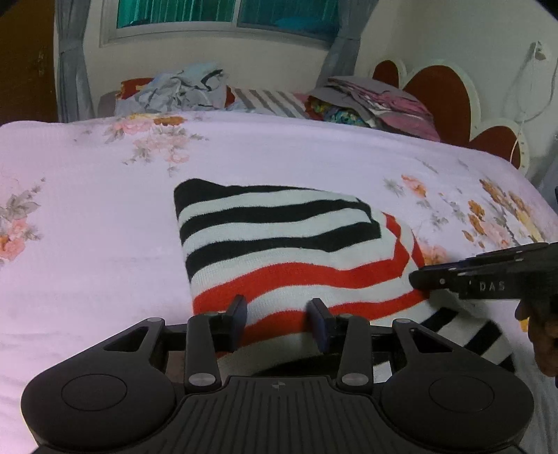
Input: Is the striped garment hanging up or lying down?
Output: Lying on the bed
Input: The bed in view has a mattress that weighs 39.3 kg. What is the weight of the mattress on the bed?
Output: 39.3 kg
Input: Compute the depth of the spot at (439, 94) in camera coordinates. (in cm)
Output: Approximately 122.1 cm.
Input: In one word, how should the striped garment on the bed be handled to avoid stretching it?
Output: Gently
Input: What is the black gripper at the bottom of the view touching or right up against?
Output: The striped garment
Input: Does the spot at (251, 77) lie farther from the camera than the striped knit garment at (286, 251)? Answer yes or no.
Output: Yes.
